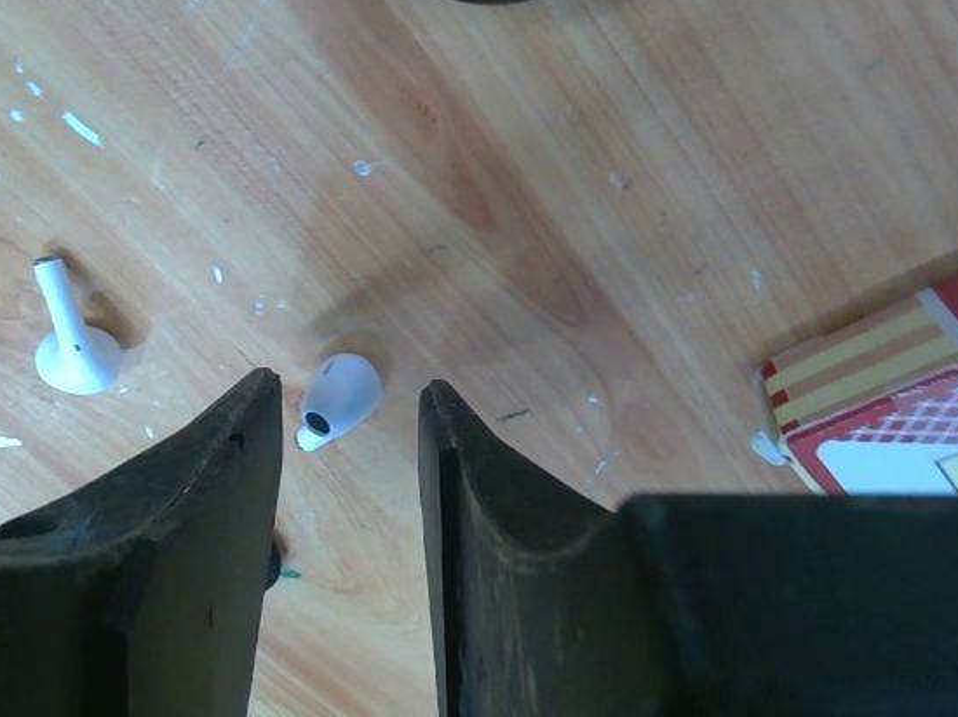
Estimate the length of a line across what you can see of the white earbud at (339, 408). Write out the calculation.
Physical size ≈ 1.3 cm
Opposite edges: (310, 380), (356, 425)
Size in the image = √((356 - 310)² + (425 - 380)²) = 64 px
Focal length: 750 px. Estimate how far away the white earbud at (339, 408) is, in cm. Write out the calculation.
Depth = focal length · physical size / size in the image = 750 · 1.3 / 64 = 15.2 cm
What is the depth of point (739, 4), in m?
0.11
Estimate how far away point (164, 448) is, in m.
0.10
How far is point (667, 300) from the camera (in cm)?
14.1
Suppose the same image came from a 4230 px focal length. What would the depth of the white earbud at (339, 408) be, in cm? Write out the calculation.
Depth = focal length · physical size / size in the image = 4230 · 1.3 / 64 = 85.9 cm
